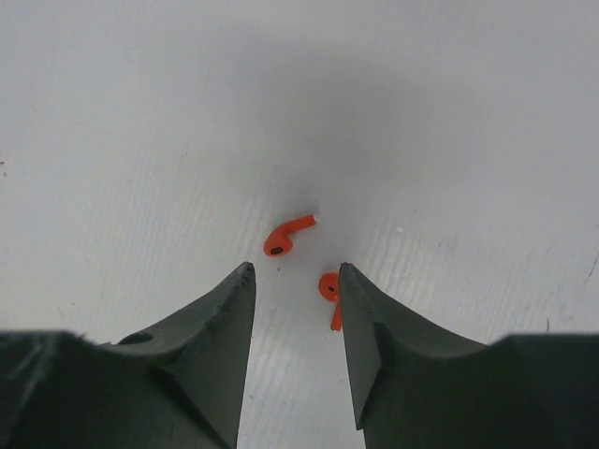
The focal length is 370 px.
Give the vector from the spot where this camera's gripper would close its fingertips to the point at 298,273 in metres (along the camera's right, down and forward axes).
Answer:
(0.000, 0.008, 0.052)

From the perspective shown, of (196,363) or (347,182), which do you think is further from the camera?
(347,182)

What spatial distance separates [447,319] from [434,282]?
22 millimetres

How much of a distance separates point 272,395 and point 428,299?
4.08 inches

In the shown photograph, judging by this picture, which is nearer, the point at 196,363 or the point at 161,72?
the point at 196,363

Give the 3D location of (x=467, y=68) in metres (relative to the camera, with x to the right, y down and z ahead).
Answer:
(0.085, -0.081, 0.185)

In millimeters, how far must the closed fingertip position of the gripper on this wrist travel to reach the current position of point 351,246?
57

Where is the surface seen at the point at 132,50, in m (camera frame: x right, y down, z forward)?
(-0.091, -0.096, 0.196)

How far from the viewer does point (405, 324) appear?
0.09m

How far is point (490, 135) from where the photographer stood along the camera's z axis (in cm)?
18.7

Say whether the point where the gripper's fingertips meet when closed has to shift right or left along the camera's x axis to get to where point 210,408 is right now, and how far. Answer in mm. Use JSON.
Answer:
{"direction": "left", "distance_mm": 17}

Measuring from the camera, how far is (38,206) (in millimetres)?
208

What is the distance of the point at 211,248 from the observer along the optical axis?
0.20 m

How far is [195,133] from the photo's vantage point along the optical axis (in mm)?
198

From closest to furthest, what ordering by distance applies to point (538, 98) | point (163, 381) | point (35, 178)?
point (163, 381), point (538, 98), point (35, 178)

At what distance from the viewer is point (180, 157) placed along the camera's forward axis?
0.20 meters

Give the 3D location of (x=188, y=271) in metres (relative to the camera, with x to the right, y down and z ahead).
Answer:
(-0.063, 0.025, 0.206)

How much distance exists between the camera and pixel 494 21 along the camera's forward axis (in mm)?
182

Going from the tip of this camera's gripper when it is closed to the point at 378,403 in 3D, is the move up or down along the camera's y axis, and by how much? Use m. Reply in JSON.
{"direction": "down", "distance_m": 0.020}

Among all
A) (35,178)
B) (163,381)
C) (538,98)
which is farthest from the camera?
(35,178)

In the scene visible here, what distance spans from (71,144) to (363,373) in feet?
0.66

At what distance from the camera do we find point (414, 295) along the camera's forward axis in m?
0.20

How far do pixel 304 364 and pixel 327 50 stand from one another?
171 millimetres

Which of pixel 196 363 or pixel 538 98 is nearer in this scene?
pixel 196 363

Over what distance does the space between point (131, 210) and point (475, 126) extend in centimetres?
19.2

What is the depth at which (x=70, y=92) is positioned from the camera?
20.0cm

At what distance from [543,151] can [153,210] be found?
211 mm
